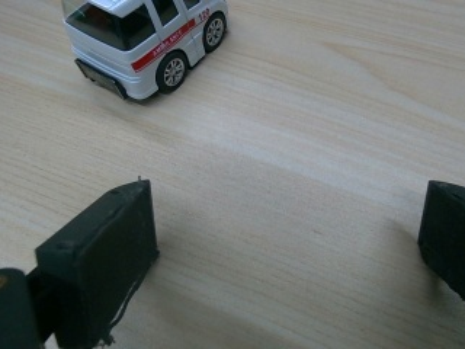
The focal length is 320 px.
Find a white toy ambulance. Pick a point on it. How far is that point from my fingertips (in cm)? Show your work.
Where the fingertips would meet: at (284, 192), depth: about 11.2 cm
White toy ambulance: at (141, 39), depth: about 10.9 cm
Ahead = object depth - fingertip depth = 10.9 - 11.2 = -0.3 cm
Right of the fingertips: about -5.0 cm
Down from the fingertips: about -5.3 cm
Total distance = sqrt(ahead^2 + right^2 + down^2) = sqrt((-0.3)^2 + (-5.0)^2 + (-5.3)^2) = 7.3 cm
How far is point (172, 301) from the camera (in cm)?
9.2
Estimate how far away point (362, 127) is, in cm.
12.2
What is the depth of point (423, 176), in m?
0.11
